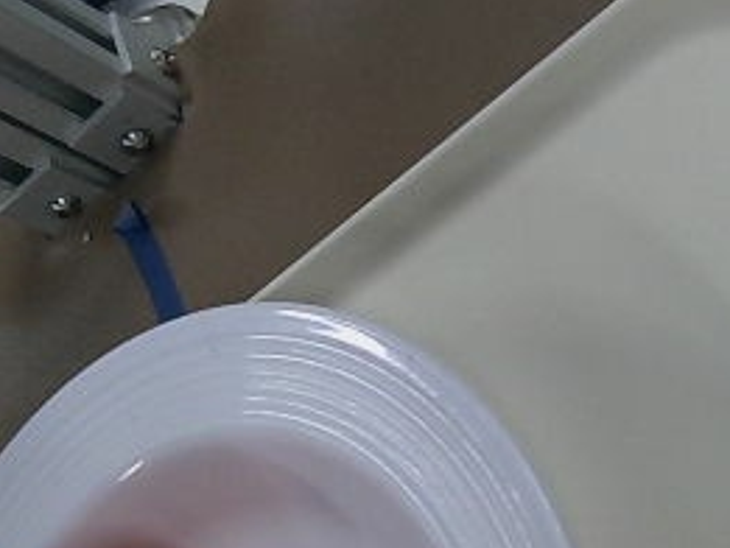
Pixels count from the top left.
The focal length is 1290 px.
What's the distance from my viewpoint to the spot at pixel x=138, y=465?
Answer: 12.6 inches
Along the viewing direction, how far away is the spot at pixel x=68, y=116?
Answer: 15.5 inches
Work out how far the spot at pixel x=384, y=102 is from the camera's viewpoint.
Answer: 14.0 inches
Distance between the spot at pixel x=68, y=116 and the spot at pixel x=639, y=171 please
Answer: 7.1 inches
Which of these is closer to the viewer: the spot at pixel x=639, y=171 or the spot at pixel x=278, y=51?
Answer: The spot at pixel x=639, y=171
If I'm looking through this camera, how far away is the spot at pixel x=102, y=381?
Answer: 13.2 inches
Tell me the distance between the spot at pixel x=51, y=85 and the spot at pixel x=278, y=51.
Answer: 2.6 inches
